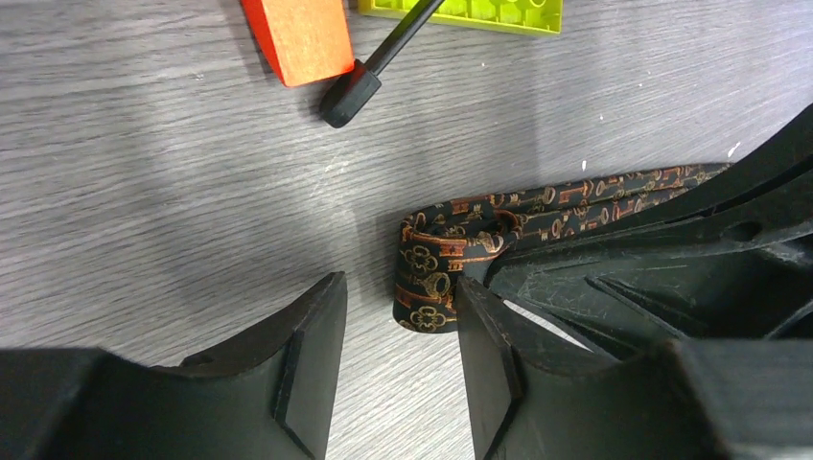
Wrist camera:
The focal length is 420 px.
[request] how far till the fingertips are even with the orange block
Roughly is fine.
[reply] 4 cm
[request] L/R offset to the orange block from the tips? Roughly is fine.
[reply] 3 cm left
